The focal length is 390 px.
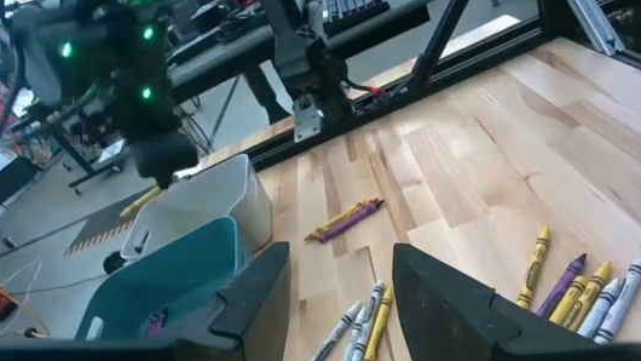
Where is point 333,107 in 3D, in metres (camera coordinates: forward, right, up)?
(0.667, 0.021, 0.123)

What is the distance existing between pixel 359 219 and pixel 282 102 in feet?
9.168

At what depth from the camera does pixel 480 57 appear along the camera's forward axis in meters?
0.628

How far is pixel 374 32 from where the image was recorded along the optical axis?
2.909 ft

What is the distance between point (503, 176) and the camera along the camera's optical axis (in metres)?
0.430

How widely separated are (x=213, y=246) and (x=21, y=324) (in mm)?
2800

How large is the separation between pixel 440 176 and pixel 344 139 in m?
0.217

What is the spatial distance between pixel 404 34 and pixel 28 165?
5.723 meters

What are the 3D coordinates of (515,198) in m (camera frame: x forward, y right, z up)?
(0.400, 0.197, -0.018)

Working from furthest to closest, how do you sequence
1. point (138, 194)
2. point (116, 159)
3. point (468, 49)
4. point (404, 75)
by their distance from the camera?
point (116, 159) → point (138, 194) → point (404, 75) → point (468, 49)

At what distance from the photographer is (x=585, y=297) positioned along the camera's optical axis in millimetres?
289

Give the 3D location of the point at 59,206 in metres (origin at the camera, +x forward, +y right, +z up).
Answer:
(3.937, -2.708, -0.269)

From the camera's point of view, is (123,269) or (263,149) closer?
(123,269)

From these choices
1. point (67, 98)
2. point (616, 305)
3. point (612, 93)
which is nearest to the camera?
point (616, 305)

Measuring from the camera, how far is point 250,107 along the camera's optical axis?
3754 millimetres

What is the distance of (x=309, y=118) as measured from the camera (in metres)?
0.722

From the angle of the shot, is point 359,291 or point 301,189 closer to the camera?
point 359,291

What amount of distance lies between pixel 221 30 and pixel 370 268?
2.839ft

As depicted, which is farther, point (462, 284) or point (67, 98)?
point (67, 98)

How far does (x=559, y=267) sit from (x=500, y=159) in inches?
6.41

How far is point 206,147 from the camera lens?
344.6cm

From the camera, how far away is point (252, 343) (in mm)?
60

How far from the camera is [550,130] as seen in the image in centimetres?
45.5
